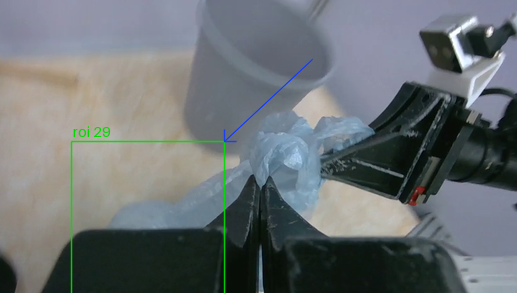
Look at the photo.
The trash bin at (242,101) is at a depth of 0.43 metres.
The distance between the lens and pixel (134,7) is 0.60 metres.
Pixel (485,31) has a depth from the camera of 0.20 metres.
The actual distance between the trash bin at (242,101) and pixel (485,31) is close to 0.31 metres.
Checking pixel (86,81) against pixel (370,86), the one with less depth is pixel (86,81).
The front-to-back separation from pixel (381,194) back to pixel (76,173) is 0.22 metres.
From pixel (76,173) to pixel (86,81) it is 0.21 metres.
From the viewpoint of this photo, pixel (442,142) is 0.23 metres away.
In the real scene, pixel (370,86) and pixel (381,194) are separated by 0.66 metres, point to point.
